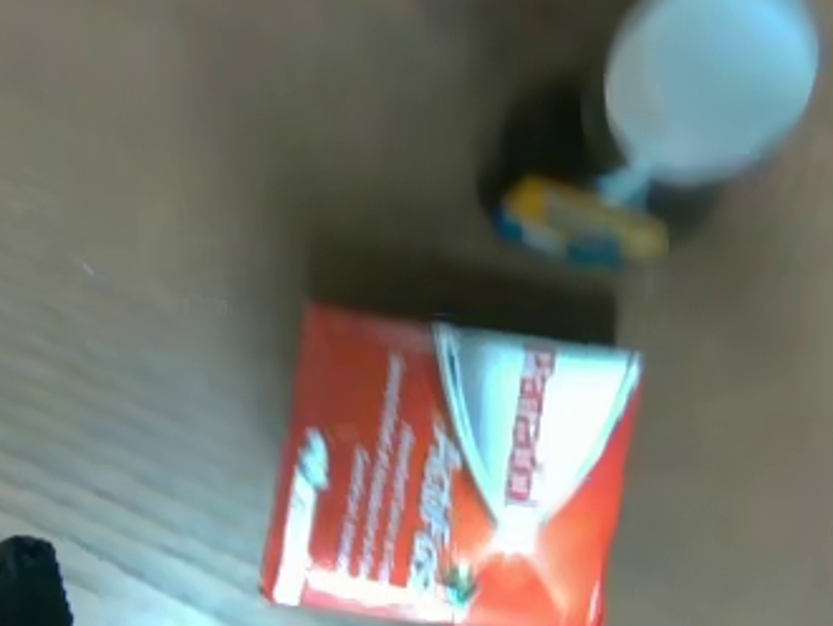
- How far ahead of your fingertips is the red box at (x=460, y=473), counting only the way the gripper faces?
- 85 millimetres.
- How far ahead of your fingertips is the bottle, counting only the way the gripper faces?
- 61 millimetres.
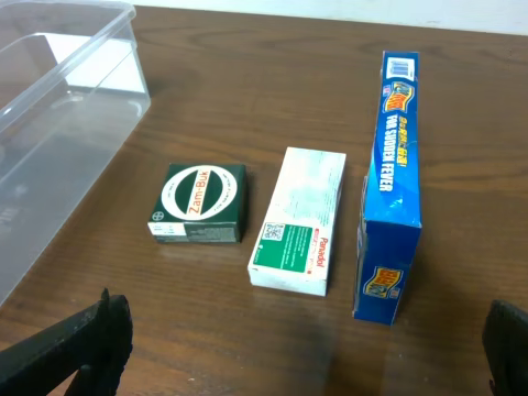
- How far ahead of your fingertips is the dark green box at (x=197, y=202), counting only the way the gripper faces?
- 163 millimetres.
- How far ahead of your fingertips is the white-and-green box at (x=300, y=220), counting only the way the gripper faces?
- 148 millimetres.
